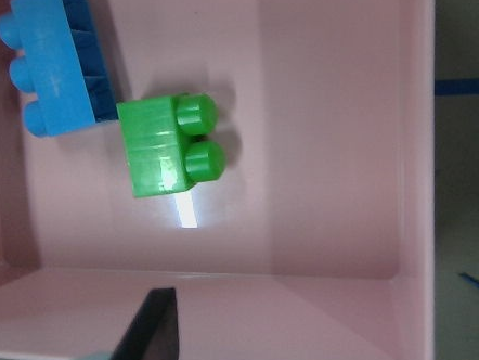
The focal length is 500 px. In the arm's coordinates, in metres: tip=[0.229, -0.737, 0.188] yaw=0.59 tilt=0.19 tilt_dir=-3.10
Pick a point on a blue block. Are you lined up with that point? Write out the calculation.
Blue block: at (48, 24)
Where the gripper would land: (353, 197)
Error right in the picture ≈ -0.196 m
Error up in the picture ≈ 0.119 m
Picture right, in the arm's axes = (cos(yaw), sin(yaw)) = (cos(0.59), sin(0.59)) = (0.831, 0.556)
Picture up, in the arm's axes = (-sin(yaw), cos(yaw)) = (-0.556, 0.831)
Move = error right × picture right + error up × picture up = -0.196 × (0.831, 0.556) + 0.119 × (-0.556, 0.831) = (-0.229, -0.010) m
Goal = tip + move = (0.229, -0.737) + (-0.229, -0.010) = (0.000, -0.747) m
Length of the move = √((-0.229)² + (-0.010)²) = 0.229 m
Lined up (within 0.02 m)? 0.229 ≥ 0.02, so no
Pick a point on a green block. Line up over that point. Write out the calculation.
Green block: at (164, 127)
Where the gripper would land: (353, 197)
Error right in the picture ≈ -0.117 m
Error up in the picture ≈ 0.050 m
Picture right, in the arm's axes = (cos(yaw), sin(yaw)) = (cos(0.59), sin(0.59)) = (0.831, 0.556)
Picture up, in the arm's axes = (-sin(yaw), cos(yaw)) = (-0.556, 0.831)
Move = error right × picture right + error up × picture up = -0.117 × (0.831, 0.556) + 0.050 × (-0.556, 0.831) = (-0.125, -0.024) m
Goal = tip + move = (0.229, -0.737) + (-0.125, -0.024) = (0.104, -0.761) m
Length of the move = √((-0.125)² + (-0.024)²) = 0.127 m
Lined up already (within 0.02 m)? 0.127 ≥ 0.02, so no
